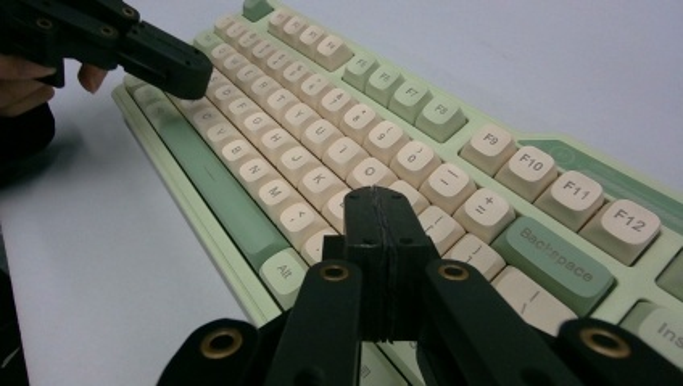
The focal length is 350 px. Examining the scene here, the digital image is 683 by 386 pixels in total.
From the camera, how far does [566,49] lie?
23.6 centimetres

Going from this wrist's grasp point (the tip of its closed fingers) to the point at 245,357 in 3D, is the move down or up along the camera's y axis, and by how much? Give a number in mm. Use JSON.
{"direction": "down", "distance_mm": 19}

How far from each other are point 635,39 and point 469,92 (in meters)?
0.120

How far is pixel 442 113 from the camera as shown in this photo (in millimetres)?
164

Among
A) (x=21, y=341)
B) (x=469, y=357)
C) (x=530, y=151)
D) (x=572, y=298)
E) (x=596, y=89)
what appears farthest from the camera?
(x=596, y=89)

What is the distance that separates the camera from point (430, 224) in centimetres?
13.9

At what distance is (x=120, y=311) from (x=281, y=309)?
9.2cm

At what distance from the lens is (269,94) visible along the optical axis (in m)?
0.204

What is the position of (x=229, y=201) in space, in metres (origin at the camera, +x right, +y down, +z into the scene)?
(-0.052, 0.004, 0.164)

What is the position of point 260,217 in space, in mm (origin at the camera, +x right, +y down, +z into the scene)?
(-36, 11, 157)

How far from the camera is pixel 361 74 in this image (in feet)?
0.627

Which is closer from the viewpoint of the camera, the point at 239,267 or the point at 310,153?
the point at 239,267

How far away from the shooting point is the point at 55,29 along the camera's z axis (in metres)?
0.151

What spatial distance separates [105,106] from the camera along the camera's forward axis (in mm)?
274

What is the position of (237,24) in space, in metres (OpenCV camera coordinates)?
(-0.074, -0.120, 0.249)

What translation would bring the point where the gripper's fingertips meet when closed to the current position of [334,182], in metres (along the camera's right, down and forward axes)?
(-0.012, -0.011, 0.047)

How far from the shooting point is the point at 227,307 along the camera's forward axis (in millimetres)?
162

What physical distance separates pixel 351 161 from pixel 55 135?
0.241 meters

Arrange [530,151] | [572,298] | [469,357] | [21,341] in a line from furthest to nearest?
[21,341]
[530,151]
[572,298]
[469,357]

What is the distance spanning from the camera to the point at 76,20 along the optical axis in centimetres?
15.5

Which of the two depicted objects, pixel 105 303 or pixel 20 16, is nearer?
pixel 20 16

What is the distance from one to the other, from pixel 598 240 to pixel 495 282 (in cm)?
4.0

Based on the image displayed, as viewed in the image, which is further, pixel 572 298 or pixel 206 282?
pixel 206 282

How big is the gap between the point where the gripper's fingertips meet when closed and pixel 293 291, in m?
0.046

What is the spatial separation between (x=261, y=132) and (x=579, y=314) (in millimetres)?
159

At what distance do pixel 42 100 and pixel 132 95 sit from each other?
50 millimetres

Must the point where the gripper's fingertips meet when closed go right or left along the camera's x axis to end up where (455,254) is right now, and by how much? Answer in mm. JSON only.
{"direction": "right", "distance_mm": 34}
